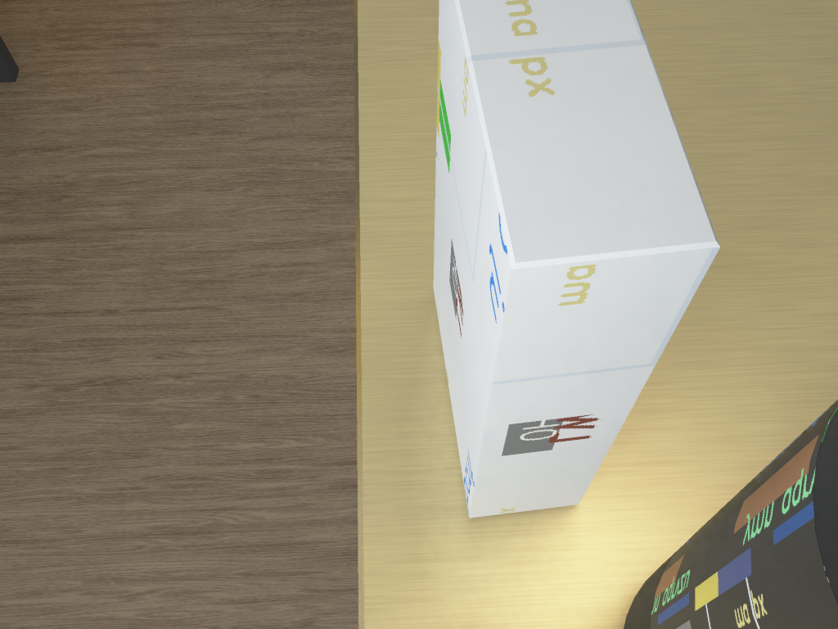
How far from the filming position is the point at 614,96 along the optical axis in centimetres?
16.7

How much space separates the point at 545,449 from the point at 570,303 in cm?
8.2

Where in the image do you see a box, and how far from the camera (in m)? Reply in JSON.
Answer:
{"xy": [555, 238], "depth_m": 0.150}

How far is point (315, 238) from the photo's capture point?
1.353 meters

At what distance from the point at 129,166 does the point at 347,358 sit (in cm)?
52.8

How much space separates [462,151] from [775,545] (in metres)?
0.106

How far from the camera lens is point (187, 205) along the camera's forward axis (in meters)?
1.386

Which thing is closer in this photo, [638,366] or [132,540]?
[638,366]

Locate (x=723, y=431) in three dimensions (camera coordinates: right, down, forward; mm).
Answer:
(108, 42, 300)

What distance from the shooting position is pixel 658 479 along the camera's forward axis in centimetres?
29.1

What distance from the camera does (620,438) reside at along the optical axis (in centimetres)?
29.9

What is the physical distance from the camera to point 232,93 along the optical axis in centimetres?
150.7

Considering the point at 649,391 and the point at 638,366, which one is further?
the point at 649,391

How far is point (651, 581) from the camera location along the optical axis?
25.1 centimetres

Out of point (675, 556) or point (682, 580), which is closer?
point (682, 580)

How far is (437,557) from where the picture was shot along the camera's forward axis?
0.279 meters

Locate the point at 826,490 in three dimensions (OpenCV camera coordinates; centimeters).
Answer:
(6.3, 2.7, 13.0)

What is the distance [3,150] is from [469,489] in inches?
56.00
